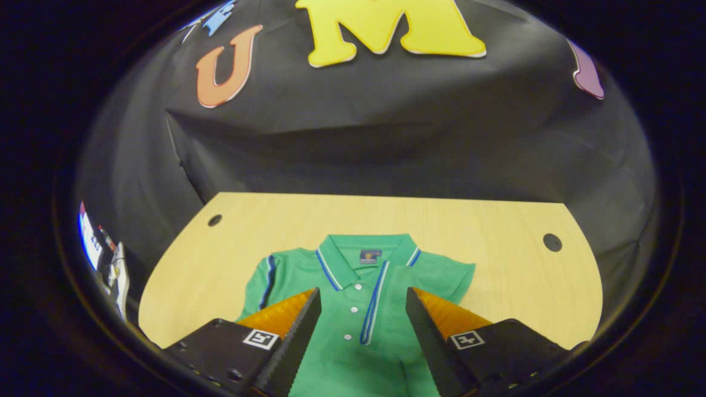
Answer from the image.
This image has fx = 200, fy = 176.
the wooden table at pixel (508, 287) vs the spot at pixel (303, 337), which is further away
The wooden table at pixel (508, 287)
From this vantage point, how far off is the spot at pixel (294, 73)?
32.8 centimeters
Who's farther from the camera here, the spot at pixel (452, 295) or the spot at pixel (261, 156)?
The spot at pixel (261, 156)
